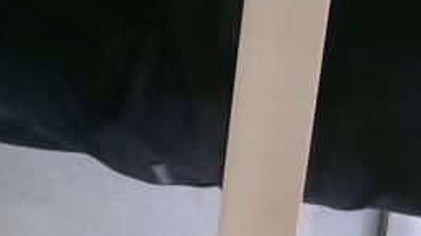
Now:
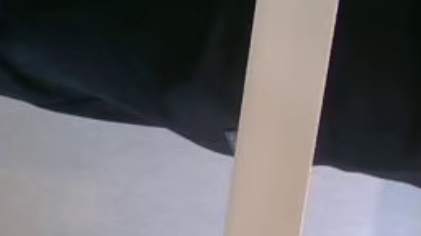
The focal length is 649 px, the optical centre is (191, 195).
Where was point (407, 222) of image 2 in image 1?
out of view
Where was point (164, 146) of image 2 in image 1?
[106, 176]
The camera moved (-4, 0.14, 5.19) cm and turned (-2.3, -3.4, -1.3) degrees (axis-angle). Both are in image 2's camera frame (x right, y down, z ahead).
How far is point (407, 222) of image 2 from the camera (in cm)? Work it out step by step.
Match in image 1: out of view, so can't triangulate
Estimated depth ≈ 119.0 cm
